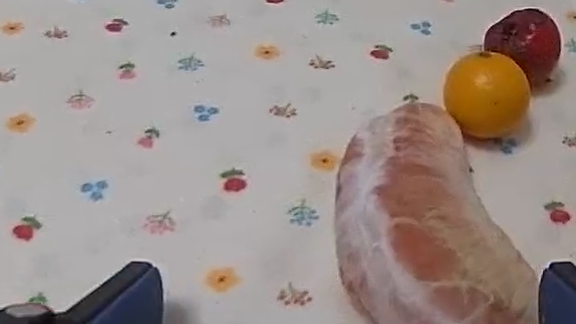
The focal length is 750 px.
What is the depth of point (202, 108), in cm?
21.7
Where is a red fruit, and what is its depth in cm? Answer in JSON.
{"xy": [526, 36], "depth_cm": 22.9}
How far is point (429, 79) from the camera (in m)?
0.238
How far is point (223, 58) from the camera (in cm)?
23.5
